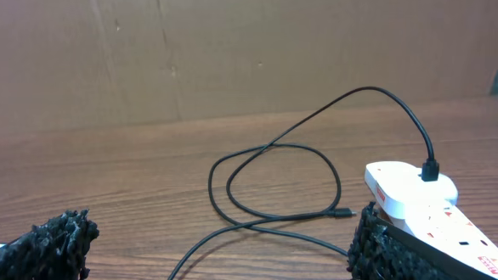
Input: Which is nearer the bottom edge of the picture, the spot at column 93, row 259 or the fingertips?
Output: the spot at column 93, row 259
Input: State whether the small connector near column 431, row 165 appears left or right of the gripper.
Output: right
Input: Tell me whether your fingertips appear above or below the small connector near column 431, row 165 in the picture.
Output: below
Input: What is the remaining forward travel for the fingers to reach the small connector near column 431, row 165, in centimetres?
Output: about 16.2 centimeters
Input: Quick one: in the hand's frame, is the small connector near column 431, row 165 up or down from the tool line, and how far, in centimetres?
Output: 7.9 centimeters down
